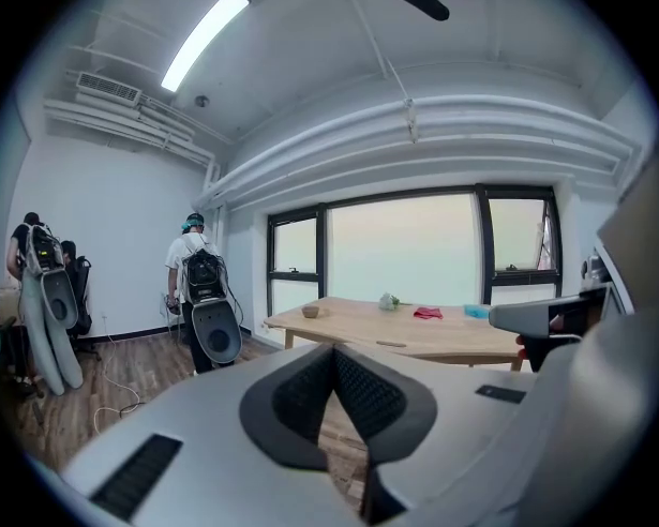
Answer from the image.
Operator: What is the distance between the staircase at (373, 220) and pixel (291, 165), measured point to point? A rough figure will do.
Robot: staircase not visible
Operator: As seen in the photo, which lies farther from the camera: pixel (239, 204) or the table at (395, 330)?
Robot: pixel (239, 204)
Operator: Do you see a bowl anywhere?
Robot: yes
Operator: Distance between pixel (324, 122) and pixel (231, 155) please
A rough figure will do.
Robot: 1.9 m
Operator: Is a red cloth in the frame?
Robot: yes
